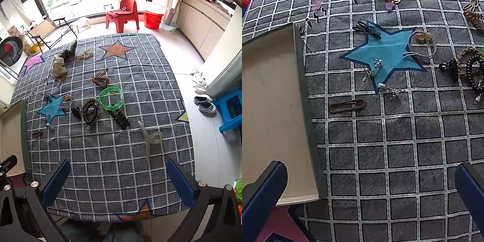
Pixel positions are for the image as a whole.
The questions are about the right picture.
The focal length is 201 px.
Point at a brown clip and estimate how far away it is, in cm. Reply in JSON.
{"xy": [348, 106], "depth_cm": 30.7}
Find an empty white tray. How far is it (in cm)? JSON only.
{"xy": [254, 117], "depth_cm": 31.4}
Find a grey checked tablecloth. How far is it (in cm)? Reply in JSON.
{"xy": [432, 159], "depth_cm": 27.8}
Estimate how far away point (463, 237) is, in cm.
24.0
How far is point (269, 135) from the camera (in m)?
0.304
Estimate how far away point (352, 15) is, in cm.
34.8
